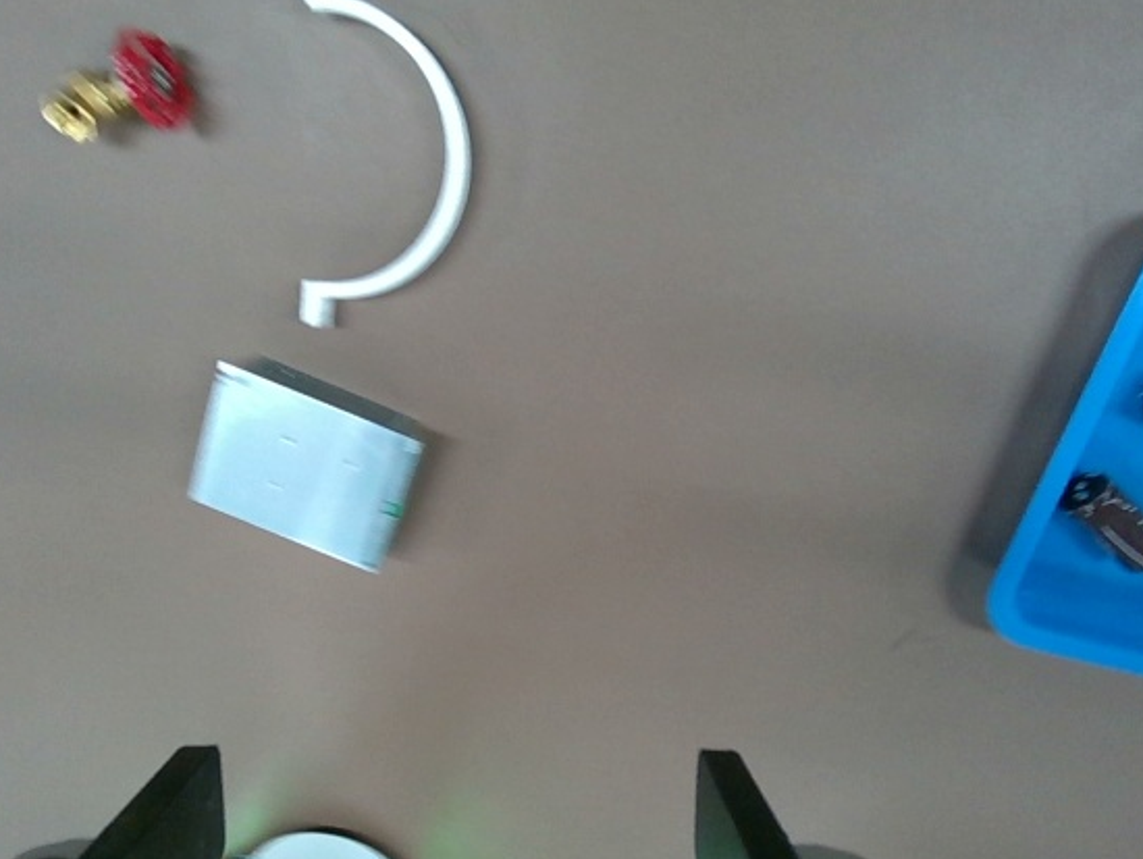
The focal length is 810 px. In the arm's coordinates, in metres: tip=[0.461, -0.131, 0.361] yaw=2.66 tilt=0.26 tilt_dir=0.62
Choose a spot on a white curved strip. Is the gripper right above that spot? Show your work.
White curved strip: at (321, 296)
Going straight down, the gripper lands at: (561, 405)
Gap right in the image ≈ -0.143 m
Gap up in the image ≈ 0.071 m
Image right, in the arm's axes = (cos(yaw), sin(yaw)) = (cos(2.66), sin(2.66)) = (-0.886, 0.463)
Image up, in the arm's axes = (-sin(yaw), cos(yaw)) = (-0.463, -0.886)
Move = gap right · image right + gap up · image up = -0.143 · (-0.886, 0.463) + 0.071 · (-0.463, -0.886) = (0.094, -0.129) m
New position = tip + move = (0.461, -0.131) + (0.094, -0.129) = (0.555, -0.260) m
Distance to move = √(0.094² + (-0.129)²) = 0.160 m
Lined up (within 0.02 m)? 0.160 ≥ 0.02, so no
